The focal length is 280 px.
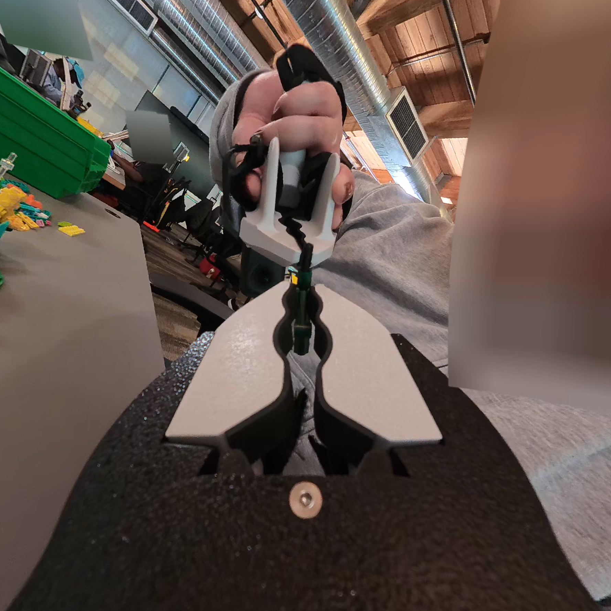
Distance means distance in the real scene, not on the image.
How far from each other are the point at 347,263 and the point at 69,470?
308 mm

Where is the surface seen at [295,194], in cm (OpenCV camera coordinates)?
(-0.7, -8.0, 20.1)

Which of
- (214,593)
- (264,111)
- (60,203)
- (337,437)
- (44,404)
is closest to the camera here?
(214,593)

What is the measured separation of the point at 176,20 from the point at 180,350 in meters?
4.966

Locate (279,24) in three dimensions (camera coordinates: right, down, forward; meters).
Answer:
(-0.356, -3.788, 3.766)

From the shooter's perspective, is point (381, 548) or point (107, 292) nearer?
point (381, 548)

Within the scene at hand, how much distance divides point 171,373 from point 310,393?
0.199 m

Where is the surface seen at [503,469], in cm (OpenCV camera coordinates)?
(4.1, 3.4, 5.8)

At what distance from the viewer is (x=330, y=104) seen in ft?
0.603

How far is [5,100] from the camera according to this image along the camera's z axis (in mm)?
406

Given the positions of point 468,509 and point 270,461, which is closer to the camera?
point 468,509

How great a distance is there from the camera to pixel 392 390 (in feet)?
0.246

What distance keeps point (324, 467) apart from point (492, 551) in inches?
8.06

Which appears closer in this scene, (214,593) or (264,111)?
(214,593)

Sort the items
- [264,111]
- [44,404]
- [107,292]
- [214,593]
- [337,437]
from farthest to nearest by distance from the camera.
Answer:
[107,292], [264,111], [44,404], [337,437], [214,593]

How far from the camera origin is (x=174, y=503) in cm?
4.8

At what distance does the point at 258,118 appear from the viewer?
217mm

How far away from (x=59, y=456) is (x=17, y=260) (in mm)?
221

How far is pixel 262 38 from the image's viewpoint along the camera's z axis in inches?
166.18

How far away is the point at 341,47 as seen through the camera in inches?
96.01

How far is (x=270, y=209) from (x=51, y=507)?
0.170 metres

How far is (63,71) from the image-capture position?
8.821 ft

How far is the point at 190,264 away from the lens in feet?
13.479
